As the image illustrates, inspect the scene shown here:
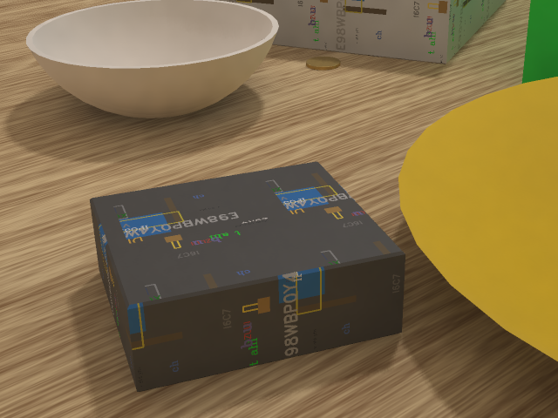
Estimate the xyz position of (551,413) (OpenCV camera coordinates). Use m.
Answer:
(0.071, 0.053, 0.231)

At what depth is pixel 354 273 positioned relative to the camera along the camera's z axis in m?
0.25

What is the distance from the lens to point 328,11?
1.656ft

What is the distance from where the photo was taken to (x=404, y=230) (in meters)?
0.32

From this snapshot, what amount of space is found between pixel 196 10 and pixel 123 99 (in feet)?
0.35

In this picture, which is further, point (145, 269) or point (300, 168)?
point (300, 168)

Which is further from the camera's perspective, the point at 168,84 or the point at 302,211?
the point at 168,84

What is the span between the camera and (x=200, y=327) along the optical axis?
0.786 feet

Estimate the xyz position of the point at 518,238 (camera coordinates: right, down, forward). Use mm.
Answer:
(79, 10, 296)

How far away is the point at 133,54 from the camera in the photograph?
481 mm

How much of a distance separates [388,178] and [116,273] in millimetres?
149

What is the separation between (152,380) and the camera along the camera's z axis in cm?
24.2

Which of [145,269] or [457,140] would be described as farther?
[457,140]

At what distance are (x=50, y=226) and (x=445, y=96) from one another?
21.3 centimetres

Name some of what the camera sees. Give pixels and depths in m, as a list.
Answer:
- box [243,273]: 0.243 m
- bowl [153,44]: 0.485 m

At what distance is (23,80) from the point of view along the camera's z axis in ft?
1.58

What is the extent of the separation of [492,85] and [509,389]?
0.815ft

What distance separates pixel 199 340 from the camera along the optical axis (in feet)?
0.79
